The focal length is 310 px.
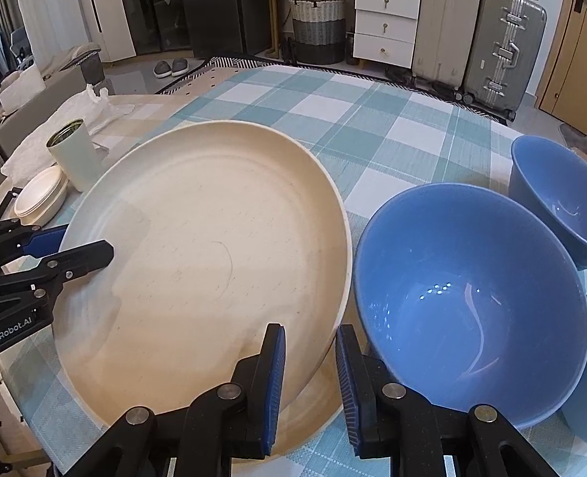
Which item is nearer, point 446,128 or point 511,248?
point 511,248

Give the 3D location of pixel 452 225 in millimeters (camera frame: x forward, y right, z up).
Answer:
(229, 132, 13)

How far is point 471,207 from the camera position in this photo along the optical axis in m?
0.221

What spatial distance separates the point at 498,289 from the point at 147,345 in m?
0.280

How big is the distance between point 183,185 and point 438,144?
15.17 inches

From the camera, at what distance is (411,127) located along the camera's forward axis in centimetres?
44.6

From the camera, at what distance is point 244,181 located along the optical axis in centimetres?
19.5

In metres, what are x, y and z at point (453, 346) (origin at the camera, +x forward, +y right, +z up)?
(0.214, 0.132, -0.088)

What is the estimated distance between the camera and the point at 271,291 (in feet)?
0.557

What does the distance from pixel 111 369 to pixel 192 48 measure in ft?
9.115

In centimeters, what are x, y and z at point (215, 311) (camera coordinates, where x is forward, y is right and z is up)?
(16.9, -4.6, -4.2)

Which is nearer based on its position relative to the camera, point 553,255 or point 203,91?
point 553,255

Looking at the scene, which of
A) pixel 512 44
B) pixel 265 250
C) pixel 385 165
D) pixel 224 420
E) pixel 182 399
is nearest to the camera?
pixel 224 420

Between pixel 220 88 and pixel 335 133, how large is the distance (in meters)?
0.304

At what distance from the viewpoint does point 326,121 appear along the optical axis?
45.9cm

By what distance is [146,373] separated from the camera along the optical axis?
15.3 centimetres

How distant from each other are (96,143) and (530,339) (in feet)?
3.106

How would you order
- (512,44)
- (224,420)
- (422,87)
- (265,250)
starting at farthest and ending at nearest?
1. (422,87)
2. (512,44)
3. (265,250)
4. (224,420)

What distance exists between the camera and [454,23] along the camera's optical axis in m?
1.235

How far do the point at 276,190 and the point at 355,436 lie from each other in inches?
5.98

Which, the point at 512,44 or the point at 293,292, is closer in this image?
the point at 293,292

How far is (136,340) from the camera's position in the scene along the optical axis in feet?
0.538

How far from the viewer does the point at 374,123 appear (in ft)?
1.486
